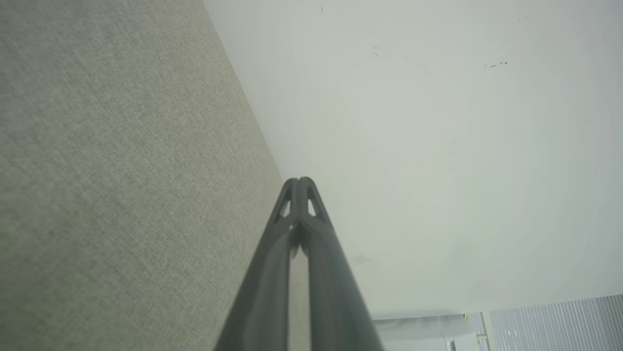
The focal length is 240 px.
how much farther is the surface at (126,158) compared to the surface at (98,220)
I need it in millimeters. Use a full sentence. Relative to the surface at (98,220), the surface at (126,158) is further back by 20 millimeters.
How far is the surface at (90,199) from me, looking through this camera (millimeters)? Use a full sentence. The z-distance from the camera to the surface at (90,199) is 127 millimeters.
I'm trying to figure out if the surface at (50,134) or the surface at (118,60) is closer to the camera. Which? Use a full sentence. Comparing the surface at (50,134) and the surface at (118,60), the smaller distance from the camera belongs to the surface at (50,134).
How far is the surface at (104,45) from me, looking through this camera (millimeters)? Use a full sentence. The surface at (104,45) appears at a camera distance of 146 millimeters.
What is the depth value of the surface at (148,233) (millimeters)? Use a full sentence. The camera sees the surface at (148,233) at a depth of 156 millimeters.
